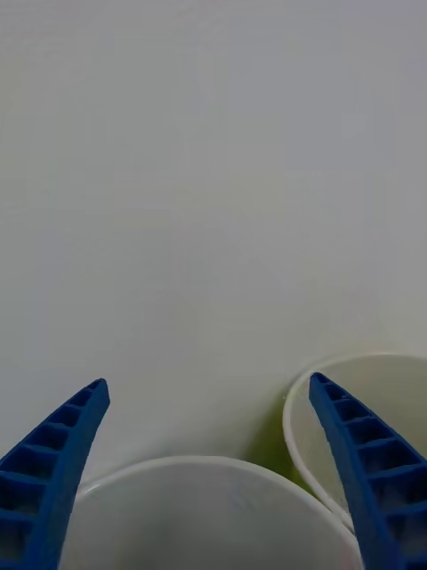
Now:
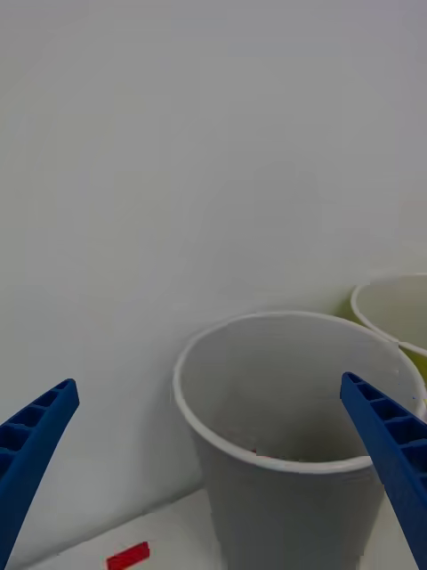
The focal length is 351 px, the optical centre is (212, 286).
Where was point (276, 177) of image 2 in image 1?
[143, 245]
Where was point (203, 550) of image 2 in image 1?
out of view
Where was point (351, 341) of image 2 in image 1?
[287, 522]
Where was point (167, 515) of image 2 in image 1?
out of view
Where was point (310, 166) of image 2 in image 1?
[204, 221]
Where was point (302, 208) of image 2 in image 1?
[196, 290]
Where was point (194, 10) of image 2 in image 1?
out of view
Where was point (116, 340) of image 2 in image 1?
out of view
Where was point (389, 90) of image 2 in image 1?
[319, 103]
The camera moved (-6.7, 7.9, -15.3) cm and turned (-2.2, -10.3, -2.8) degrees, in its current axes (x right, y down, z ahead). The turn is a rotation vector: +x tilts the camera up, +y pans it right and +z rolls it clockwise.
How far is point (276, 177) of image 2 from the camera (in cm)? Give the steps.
Match in image 1: (143, 245)
Lens distortion: small
Corrected for the turn = (143, 245) rotated by (2.2, 10.3, 2.8) degrees = (209, 230)
Disparity in x = 209 - 276 = -67 px
Pixels from centre = 209 - 212 = -3 px
Depth = (focal length * move right - pixels from centre * move ahead) / disparity = (351 * (-6.7) - (-3) * (-15.3)) / (-67) = (-2351.7 - 45.9) / (-67) = -2397.6 / (-67) = 35.8 cm
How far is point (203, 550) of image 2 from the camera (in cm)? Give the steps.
Match in image 1: out of view, so can't triangulate
Depth: about 38.8 cm
